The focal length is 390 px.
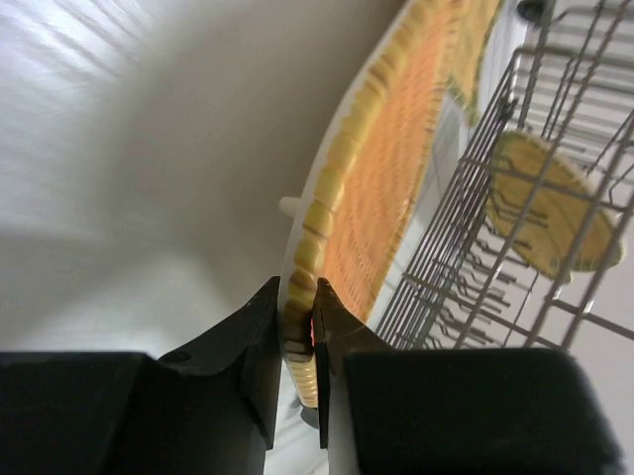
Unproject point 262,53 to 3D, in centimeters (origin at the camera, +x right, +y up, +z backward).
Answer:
(-2.0, 6.6, -13.4)

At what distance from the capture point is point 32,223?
0.308ft

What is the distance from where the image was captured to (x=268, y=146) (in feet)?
0.520

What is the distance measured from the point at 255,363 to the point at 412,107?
0.201 metres

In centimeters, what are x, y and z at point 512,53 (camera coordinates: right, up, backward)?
(22.0, 21.5, -43.6)

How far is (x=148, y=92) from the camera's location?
105 millimetres

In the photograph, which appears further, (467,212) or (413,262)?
(467,212)

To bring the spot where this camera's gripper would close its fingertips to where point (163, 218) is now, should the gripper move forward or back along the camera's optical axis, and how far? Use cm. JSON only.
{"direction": "back", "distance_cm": 2.1}

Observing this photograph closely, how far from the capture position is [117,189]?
0.359 feet

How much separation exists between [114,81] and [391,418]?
0.103 m

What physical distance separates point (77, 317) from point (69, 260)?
20mm

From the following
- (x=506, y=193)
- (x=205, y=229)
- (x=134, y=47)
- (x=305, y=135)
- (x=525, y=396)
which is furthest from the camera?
(x=506, y=193)

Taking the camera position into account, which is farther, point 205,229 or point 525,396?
point 205,229

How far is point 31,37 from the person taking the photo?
0.079 m

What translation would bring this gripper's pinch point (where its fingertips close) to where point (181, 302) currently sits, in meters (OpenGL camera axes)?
(-0.048, -0.007, -0.003)

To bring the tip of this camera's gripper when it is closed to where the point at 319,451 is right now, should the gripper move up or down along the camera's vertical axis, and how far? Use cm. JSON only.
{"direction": "down", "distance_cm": 26.3}

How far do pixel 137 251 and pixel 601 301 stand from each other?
105.4 cm

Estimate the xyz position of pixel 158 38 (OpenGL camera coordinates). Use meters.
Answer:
(-0.042, 0.054, -0.101)

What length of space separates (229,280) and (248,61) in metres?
0.091

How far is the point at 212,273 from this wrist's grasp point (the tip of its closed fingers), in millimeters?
41

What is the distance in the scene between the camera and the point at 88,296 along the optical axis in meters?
0.116

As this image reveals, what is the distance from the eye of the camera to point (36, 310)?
104 millimetres

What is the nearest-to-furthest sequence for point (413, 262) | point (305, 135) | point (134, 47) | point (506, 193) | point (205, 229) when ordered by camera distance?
1. point (134, 47)
2. point (205, 229)
3. point (305, 135)
4. point (413, 262)
5. point (506, 193)

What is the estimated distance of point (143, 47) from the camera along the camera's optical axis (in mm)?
99

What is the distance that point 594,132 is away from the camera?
1.900 ft

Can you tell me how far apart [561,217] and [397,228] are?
25.7 cm

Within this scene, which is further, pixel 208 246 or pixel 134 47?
pixel 208 246
